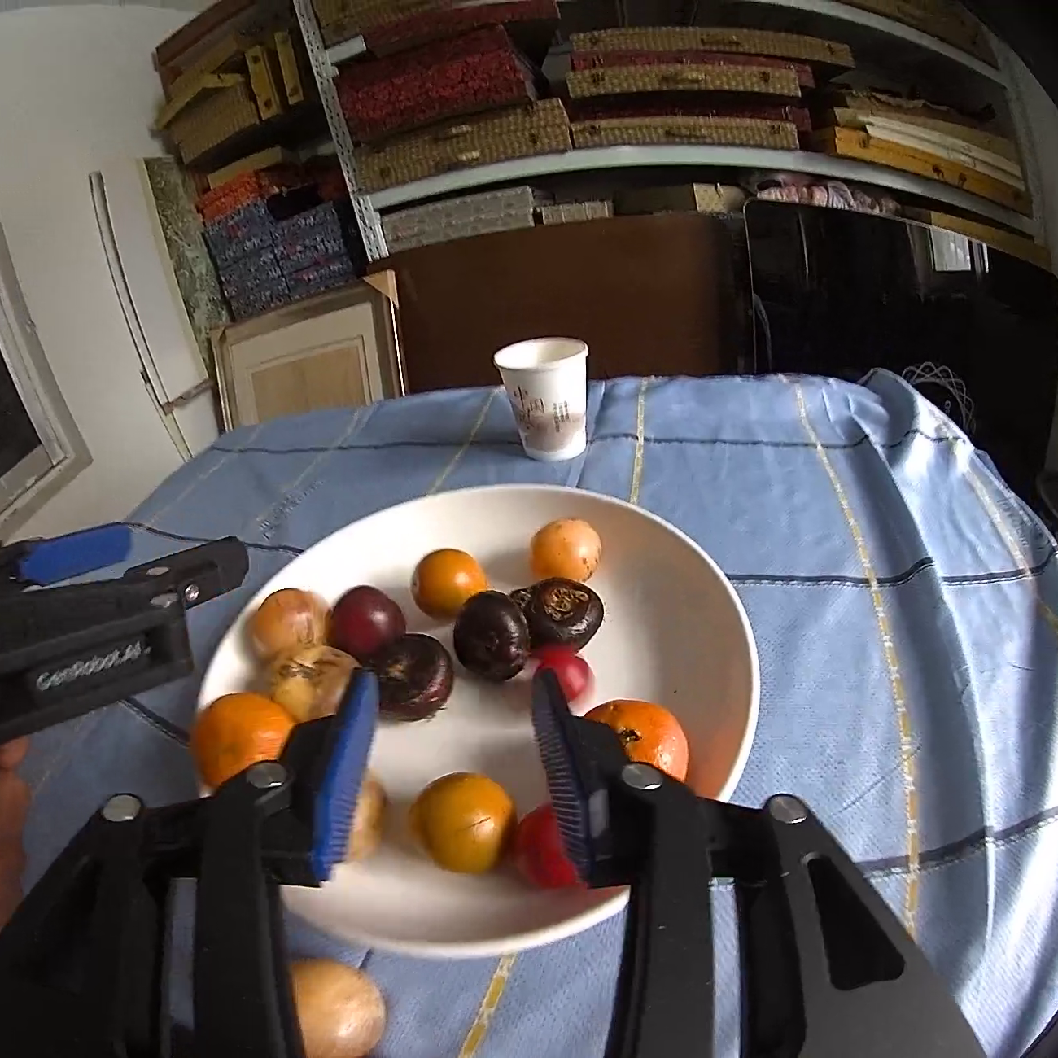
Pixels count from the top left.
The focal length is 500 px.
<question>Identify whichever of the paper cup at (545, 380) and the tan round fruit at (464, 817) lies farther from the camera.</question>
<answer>the paper cup</answer>
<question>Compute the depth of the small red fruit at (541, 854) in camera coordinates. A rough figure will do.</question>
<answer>around 136 millimetres</answer>
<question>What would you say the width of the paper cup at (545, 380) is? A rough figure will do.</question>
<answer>around 59 millimetres</answer>
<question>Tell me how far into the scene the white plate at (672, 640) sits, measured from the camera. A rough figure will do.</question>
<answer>around 219 millimetres</answer>
